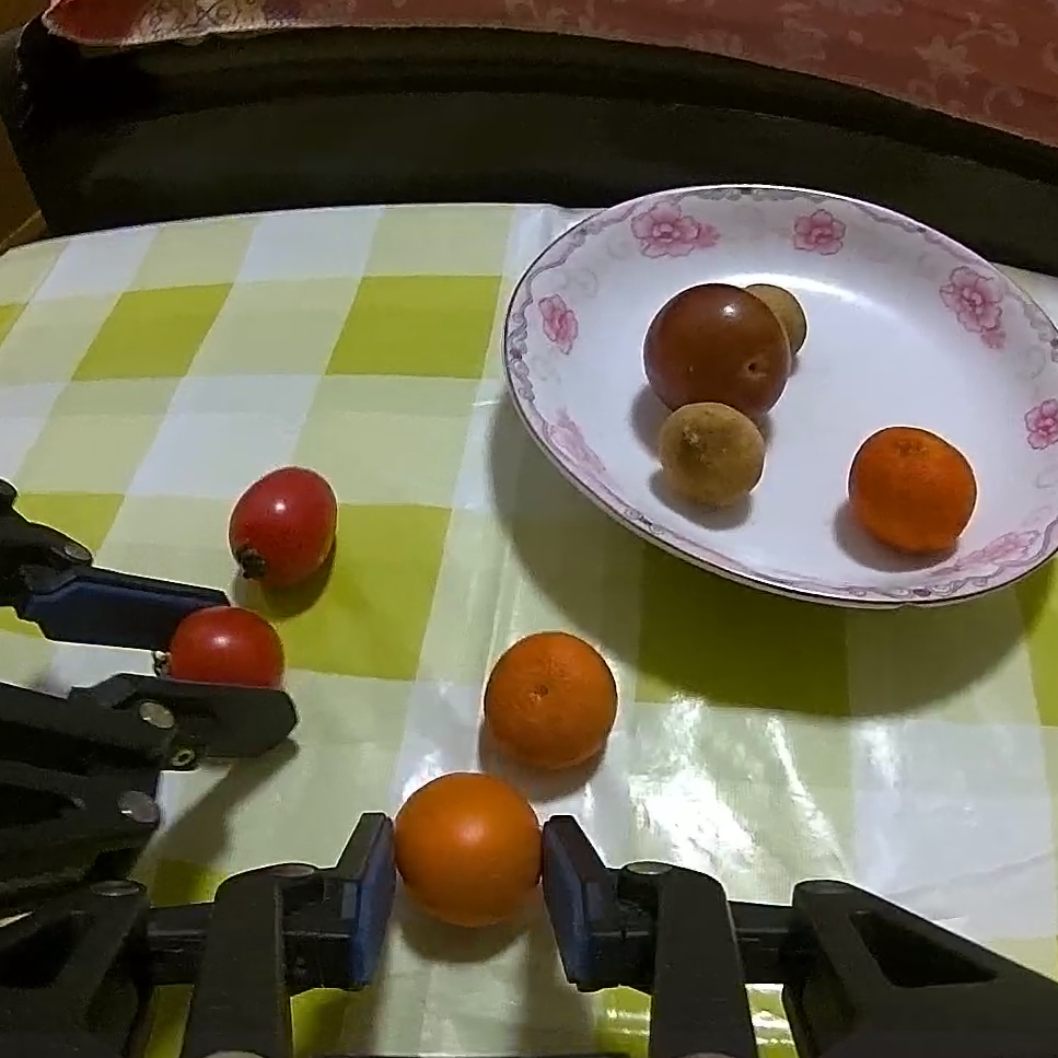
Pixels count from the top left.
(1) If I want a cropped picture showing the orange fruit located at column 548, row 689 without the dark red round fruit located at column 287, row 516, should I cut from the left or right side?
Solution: left
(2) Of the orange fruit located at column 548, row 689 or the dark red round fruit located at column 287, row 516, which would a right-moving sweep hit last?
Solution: the orange fruit
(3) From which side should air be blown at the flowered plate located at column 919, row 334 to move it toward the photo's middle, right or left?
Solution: right
